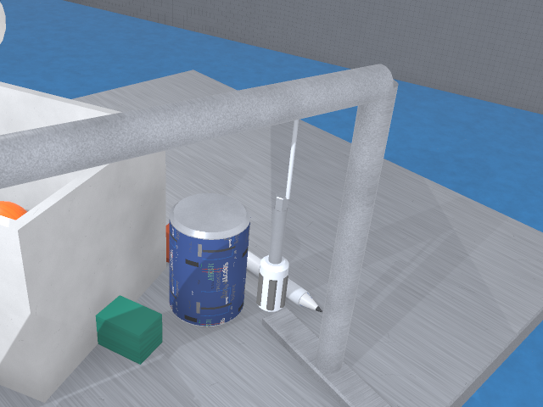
[request] Let me know the depth of the can at (208,259). Measure in meters. Round it. Use a full sentence.
[reply] The z-distance from the camera to the can at (208,259) is 0.55 metres.
[request] What distance separates the screwdriver at (275,262) from the camera, in meters? Round it. Use a full sentence.
[reply] In camera coordinates, the screwdriver at (275,262) has a depth of 0.44 metres.
[request] Which object has the greater depth, the block at (129,329) or pixel (227,119)? Use a full sentence.
[reply] When the block at (129,329) and pixel (227,119) are compared by camera distance, the farther is the block at (129,329).
[request] In this picture, how far from the camera is pixel (215,263), in meters? Round it. Tell me briefly.
[reply] Looking through the camera, pixel (215,263) is about 0.56 metres away.
[request] Pixel (249,359) — depth, in meters? Round it. Tell me briefly.
[reply] Along the camera's viewing axis, pixel (249,359) is 0.57 metres out.
[request] Say the depth of pixel (315,231). Measure in meters. Round it. Tell me briefly.
[reply] Looking through the camera, pixel (315,231) is about 0.75 metres away.
[request] How far back from the lens is pixel (190,231), in meters? Round it. Tell me briefly.
[reply] Pixel (190,231) appears at a camera distance of 0.54 metres.
